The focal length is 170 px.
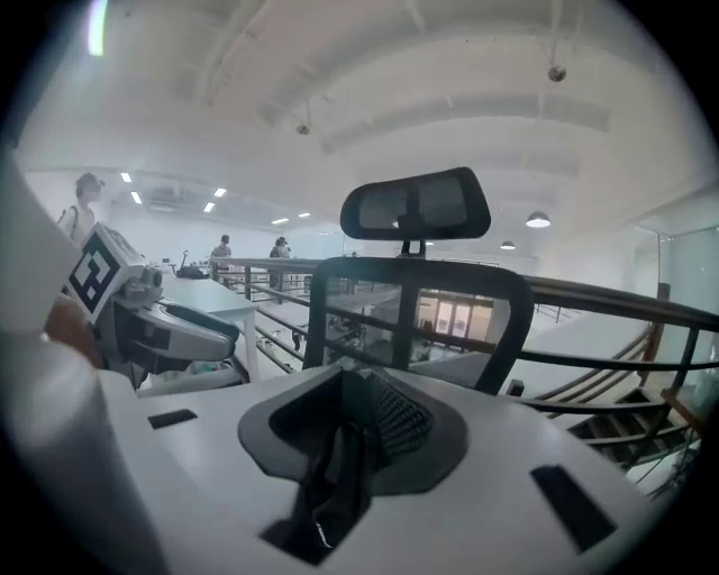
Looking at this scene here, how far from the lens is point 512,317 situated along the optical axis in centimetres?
23.7

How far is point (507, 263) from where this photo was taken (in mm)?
5192

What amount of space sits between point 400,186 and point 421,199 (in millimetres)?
74

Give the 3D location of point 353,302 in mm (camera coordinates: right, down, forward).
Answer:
(-18, 49, 447)

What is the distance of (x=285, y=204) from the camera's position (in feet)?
11.090

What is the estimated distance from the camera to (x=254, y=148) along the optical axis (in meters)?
2.313

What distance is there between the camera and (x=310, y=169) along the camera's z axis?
340.0 cm

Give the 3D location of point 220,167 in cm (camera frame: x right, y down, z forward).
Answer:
(-235.4, -197.2, 204.4)

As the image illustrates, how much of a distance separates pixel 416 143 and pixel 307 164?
2.405 metres

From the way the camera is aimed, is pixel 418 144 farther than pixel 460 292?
Yes

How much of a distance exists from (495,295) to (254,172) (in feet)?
12.611

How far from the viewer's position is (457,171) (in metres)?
0.297

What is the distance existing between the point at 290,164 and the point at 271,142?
61.9 cm

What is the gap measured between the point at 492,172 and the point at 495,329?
4.664 m

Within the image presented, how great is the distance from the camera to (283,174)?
301.7 centimetres

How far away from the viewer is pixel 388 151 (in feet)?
10.450

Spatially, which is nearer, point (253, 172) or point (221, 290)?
point (221, 290)

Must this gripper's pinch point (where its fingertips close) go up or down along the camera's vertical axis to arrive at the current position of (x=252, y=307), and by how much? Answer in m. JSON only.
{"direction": "down", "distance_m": 0.069}

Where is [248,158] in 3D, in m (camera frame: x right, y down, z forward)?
(-2.023, -2.287, 2.342)

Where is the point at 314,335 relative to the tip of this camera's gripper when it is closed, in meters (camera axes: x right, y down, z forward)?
(-0.128, 0.097, 0.372)

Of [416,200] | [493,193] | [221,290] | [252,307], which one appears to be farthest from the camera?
[493,193]

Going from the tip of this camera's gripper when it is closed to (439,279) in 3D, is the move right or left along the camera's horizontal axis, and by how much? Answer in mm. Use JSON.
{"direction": "right", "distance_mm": 173}

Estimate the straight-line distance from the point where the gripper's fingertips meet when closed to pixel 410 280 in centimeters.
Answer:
29.5

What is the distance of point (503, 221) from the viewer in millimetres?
4379

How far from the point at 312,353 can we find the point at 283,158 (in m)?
3.910

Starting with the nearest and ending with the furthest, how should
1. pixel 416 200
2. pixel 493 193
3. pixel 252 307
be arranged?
1. pixel 416 200
2. pixel 252 307
3. pixel 493 193

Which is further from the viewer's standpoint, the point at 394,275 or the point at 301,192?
the point at 301,192
